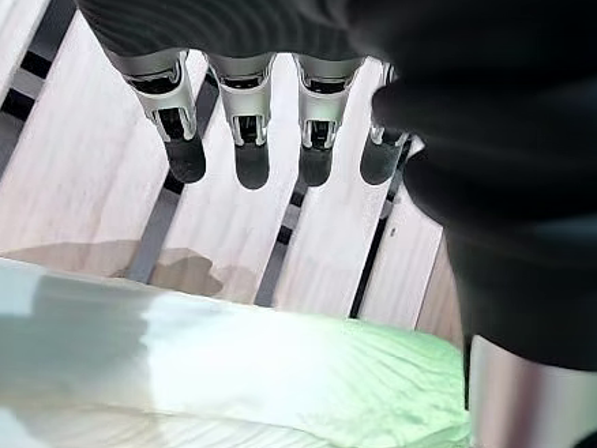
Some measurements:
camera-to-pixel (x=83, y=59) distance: 19.6 cm
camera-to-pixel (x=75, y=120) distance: 19.2 cm
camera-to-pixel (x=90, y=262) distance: 18.9 cm
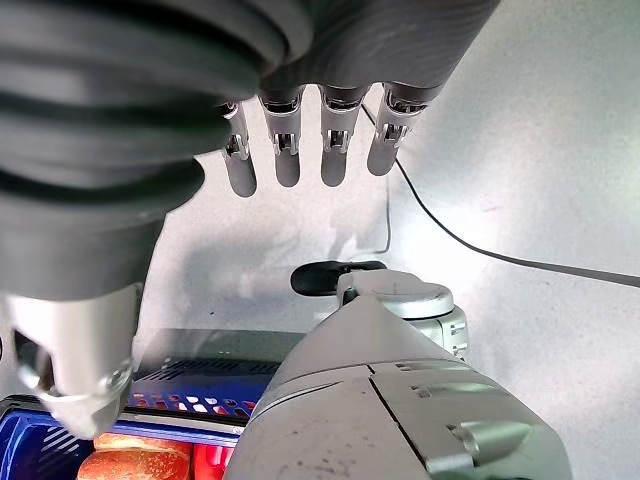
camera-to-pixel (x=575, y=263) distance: 60.5 cm
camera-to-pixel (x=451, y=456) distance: 8.0 cm
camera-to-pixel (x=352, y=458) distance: 8.0 cm
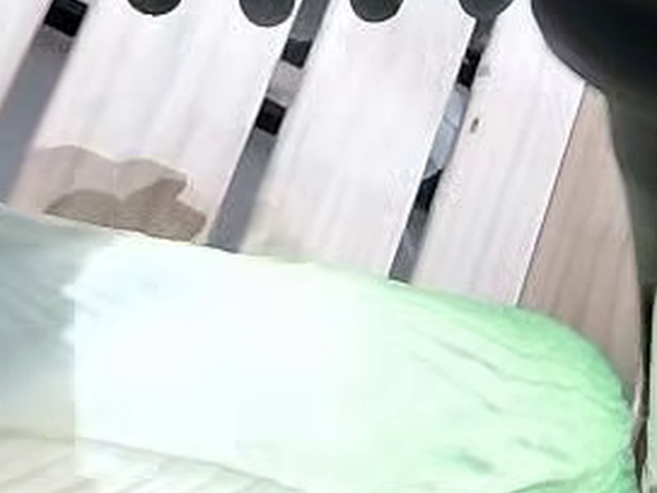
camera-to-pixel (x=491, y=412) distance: 20.1 cm
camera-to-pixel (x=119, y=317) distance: 15.2 cm
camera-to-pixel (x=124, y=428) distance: 14.6 cm
